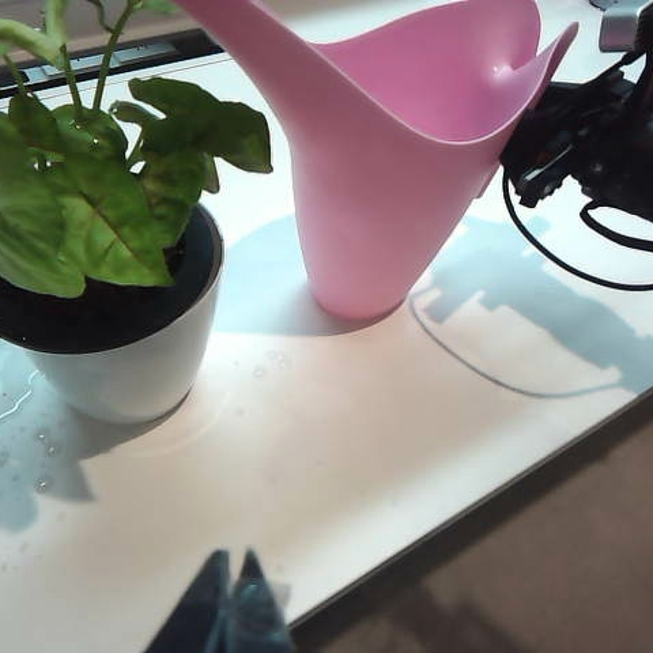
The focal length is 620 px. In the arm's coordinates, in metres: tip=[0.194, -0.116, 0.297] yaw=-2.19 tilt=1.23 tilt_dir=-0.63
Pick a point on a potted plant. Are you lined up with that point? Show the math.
Potted plant: at (80, 234)
Spot straight below the gripper: below the picture
Gap right in the picture ≈ -0.073 m
Gap up in the picture ≈ 0.148 m
Picture right, in the arm's axes = (cos(yaw), sin(yaw)) = (cos(-2.19), sin(-2.19)) = (-0.580, -0.814)
Picture up, in the arm's axes = (-sin(yaw), cos(yaw)) = (0.814, -0.580)
Move = gap right × picture right + gap up × picture up = -0.073 × (-0.580, -0.814) + 0.148 × (0.814, -0.580) = (0.163, -0.026) m
Goal = tip + move = (0.194, -0.116) + (0.163, -0.026) = (0.357, -0.142) m
Distance to move = √(0.163² + (-0.026)²) = 0.165 m
Lined up (within 0.02 m)? 0.165 ≥ 0.02, so no
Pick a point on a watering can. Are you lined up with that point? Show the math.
Watering can: at (455, 64)
Spot straight below the gripper: below the picture
Gap right in the picture ≈ 0.109 m
Gap up in the picture ≈ 0.357 m
Picture right, in the arm's axes = (cos(yaw), sin(yaw)) = (cos(-2.19), sin(-2.19)) = (-0.580, -0.814)
Picture up, in the arm's axes = (-sin(yaw), cos(yaw)) = (0.814, -0.580)
Move = gap right × picture right + gap up × picture up = 0.109 × (-0.580, -0.814) + 0.357 × (0.814, -0.580) = (0.227, -0.296) m
Goal = tip + move = (0.194, -0.116) + (0.227, -0.296) = (0.421, -0.412) m
Distance to move = √(0.227² + (-0.296)²) = 0.373 m
Lined up (within 0.02 m)? 0.373 ≥ 0.02, so no
